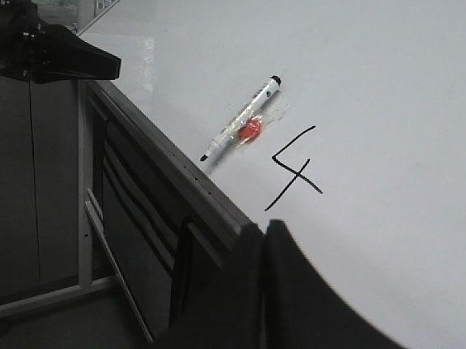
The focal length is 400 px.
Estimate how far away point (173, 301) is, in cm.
58.3
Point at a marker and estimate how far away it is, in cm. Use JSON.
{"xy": [219, 143], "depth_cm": 44.0}
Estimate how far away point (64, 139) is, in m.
1.046
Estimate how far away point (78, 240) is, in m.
1.161
